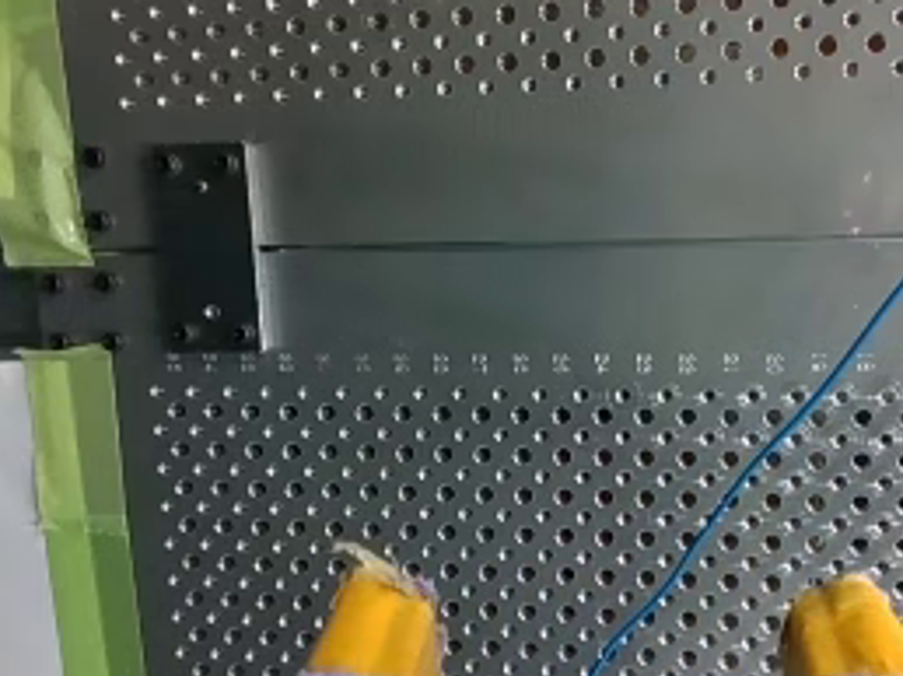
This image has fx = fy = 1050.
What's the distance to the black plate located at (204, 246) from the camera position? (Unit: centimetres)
Roughly 51.3 centimetres.
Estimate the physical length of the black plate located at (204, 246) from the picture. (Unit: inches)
Roughly 3.8 inches.
